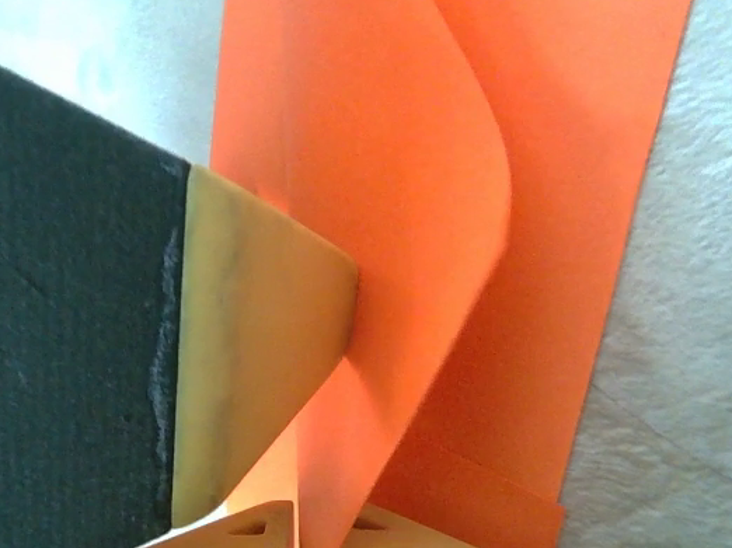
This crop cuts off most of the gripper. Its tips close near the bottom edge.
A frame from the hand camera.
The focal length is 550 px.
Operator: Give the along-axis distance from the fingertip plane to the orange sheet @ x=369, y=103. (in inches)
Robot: roughly 1.0 inches
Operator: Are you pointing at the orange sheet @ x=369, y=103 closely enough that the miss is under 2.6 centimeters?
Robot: no
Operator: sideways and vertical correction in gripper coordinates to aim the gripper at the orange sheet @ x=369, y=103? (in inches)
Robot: right by 0.4 inches, up by 2.5 inches
